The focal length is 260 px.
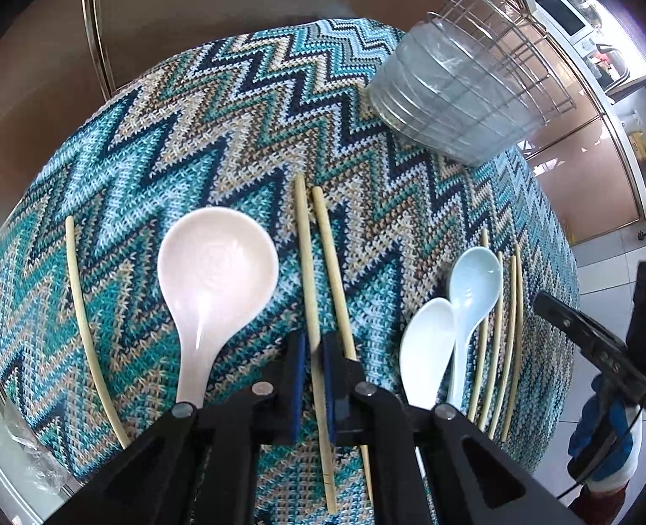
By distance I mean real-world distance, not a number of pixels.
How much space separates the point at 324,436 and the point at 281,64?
0.252 meters

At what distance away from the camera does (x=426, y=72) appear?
0.126 metres

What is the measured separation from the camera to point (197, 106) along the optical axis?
0.127 metres

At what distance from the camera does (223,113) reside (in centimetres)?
13.3

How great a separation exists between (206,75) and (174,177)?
0.294 feet

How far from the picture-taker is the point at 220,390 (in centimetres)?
10.1

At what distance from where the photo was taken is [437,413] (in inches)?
2.51

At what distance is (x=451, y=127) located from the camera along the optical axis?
16.0cm

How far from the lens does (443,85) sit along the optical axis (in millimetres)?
125

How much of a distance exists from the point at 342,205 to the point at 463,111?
11.5 centimetres

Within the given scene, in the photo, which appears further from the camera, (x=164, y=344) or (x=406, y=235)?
(x=406, y=235)

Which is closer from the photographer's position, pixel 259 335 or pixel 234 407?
pixel 234 407

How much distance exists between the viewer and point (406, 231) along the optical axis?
161mm

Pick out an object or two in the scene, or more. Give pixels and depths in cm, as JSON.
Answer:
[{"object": "teal zigzag knitted tablecloth", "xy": [216, 124], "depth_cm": 13.0}]

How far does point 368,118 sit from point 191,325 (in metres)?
0.183

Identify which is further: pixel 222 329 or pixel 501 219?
pixel 501 219

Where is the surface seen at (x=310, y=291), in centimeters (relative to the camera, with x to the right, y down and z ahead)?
(-0.6, 1.4, 12.4)

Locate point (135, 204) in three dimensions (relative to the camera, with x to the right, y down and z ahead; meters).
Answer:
(-0.093, -0.030, 0.103)
